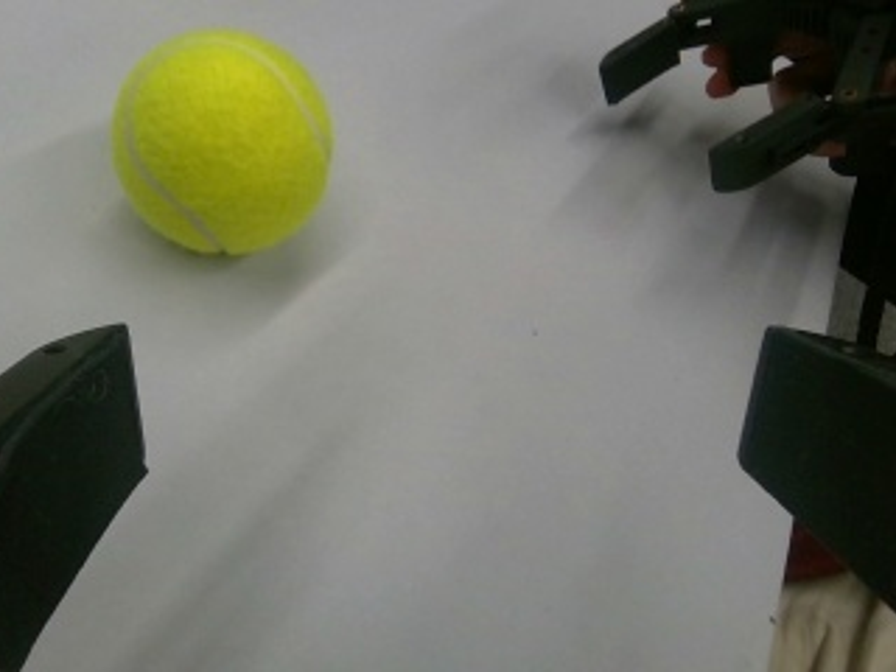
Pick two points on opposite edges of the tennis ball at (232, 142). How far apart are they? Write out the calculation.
Physical size ≈ 6.2 cm
Endpoints: (113, 142), (331, 142)
Apparent size = 331 − 113 = 218 px
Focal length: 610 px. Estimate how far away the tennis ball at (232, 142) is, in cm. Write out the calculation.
Depth = focal length × physical size ÷ apparent size = 610 × 6.2 ÷ 218 = 17.3 cm
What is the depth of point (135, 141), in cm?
16.6
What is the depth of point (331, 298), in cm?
21.4
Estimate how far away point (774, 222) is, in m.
0.316
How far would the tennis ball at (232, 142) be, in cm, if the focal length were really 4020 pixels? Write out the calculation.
Depth = focal length × physical size ÷ apparent size = 4020 × 6.2 ÷ 218 = 114.3 cm
